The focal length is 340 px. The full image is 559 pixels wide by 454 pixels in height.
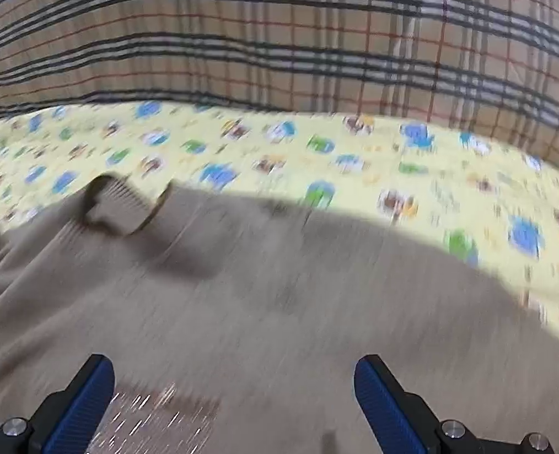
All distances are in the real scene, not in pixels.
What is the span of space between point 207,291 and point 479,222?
234 mm

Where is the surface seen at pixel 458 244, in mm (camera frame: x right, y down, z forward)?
(147, 10, 250)

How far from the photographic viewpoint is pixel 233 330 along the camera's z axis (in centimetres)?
21.2

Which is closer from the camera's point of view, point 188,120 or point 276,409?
point 276,409

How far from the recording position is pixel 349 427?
0.15m

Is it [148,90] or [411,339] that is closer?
[411,339]

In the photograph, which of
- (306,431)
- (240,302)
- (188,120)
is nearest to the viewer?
(306,431)

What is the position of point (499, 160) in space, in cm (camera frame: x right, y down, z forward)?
(23.3, -7.6, 30.1)

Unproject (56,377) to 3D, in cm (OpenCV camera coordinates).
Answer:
(-14.6, 9.7, 17.4)

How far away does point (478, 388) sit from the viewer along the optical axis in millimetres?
145

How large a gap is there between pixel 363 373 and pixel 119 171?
347mm

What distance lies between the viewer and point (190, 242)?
0.25 metres

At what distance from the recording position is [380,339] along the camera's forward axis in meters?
0.18

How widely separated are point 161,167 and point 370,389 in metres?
0.32

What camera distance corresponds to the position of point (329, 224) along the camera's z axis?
0.788ft

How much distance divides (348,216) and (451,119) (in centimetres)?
19.8

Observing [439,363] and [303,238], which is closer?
[439,363]

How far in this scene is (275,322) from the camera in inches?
8.28

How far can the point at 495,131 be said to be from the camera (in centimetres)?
31.3

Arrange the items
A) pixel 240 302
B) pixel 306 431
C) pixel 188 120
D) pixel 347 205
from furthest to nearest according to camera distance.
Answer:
pixel 188 120
pixel 347 205
pixel 240 302
pixel 306 431

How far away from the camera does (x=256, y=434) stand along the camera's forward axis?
6.30 inches

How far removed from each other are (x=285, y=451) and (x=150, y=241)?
17.9 centimetres

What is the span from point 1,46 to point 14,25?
5.7 centimetres
